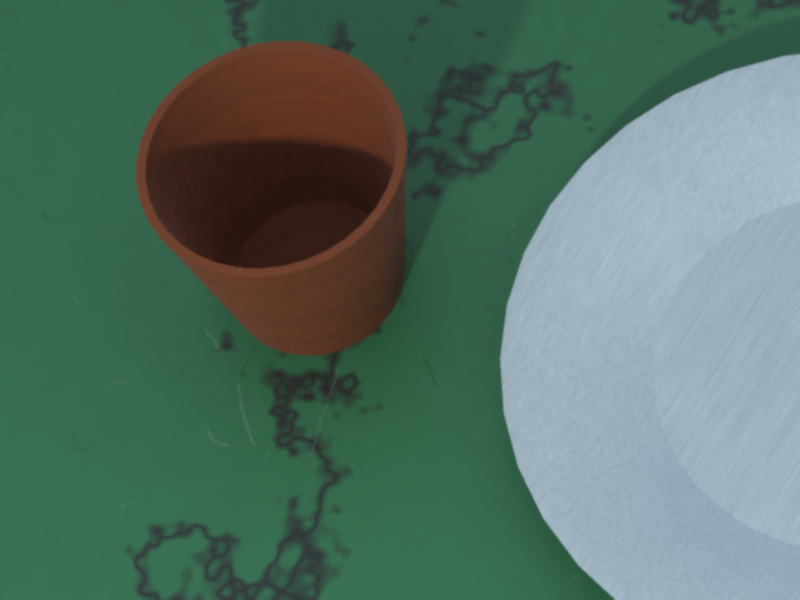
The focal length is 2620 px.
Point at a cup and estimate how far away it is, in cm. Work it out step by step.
Location: (283, 191)
Endpoints: (271, 42), (271, 346)
Apparent size = 346 - 42 = 304 px
True size ≈ 10.0 cm
Distance = focal length · true size / apparent size = 2620 · 10.0 / 304 = 86.2 cm
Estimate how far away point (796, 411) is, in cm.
81.4
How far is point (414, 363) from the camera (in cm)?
84.8
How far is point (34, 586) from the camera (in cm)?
83.1
